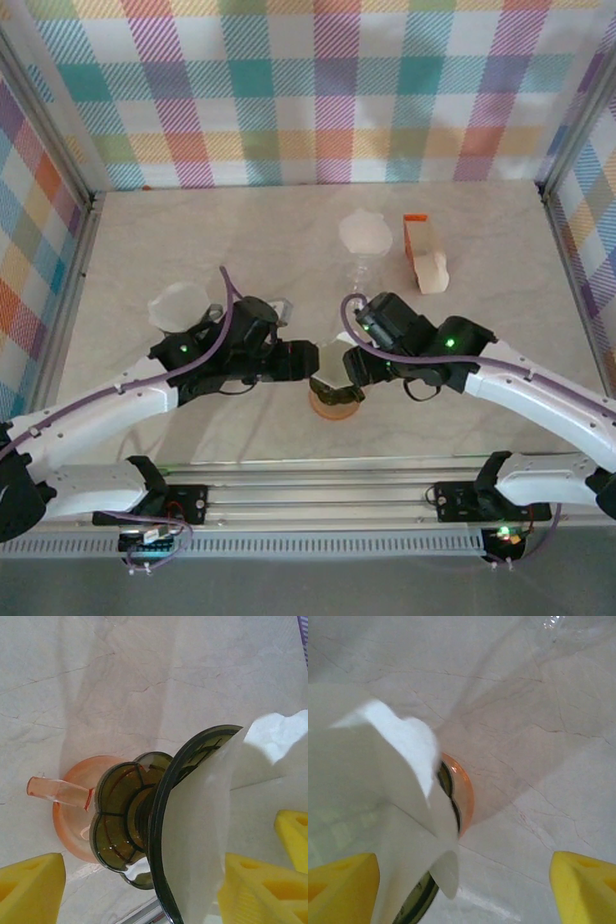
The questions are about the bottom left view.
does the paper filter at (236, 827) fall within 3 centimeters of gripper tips no
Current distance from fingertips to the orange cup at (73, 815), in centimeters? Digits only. 15.4
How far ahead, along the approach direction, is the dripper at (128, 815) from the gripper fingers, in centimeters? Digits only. 7.2
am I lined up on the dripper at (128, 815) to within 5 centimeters yes
